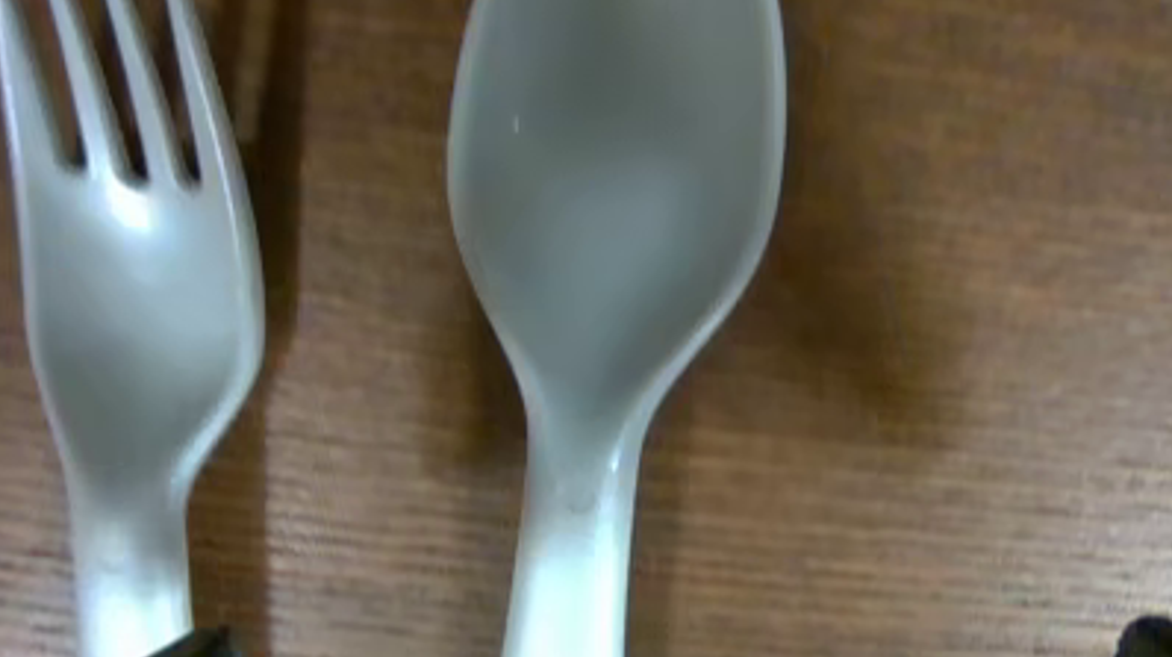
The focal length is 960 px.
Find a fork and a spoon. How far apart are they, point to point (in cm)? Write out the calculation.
Fork: pixel (142, 275), depth ~ 10.3 cm
Spoon: pixel (619, 83), depth ~ 9.6 cm
Gap across the image ~ 5.6 cm
Depth gap = 10.3 - 9.6 = 0.7 cm
Distance = sqrt(gap across the image**2 + depth gap**2) = sqrt(5.6**2 + 0.7**2) = 5.6 cm
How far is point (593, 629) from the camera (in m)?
0.12
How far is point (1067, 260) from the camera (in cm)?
10.6
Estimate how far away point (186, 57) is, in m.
0.10
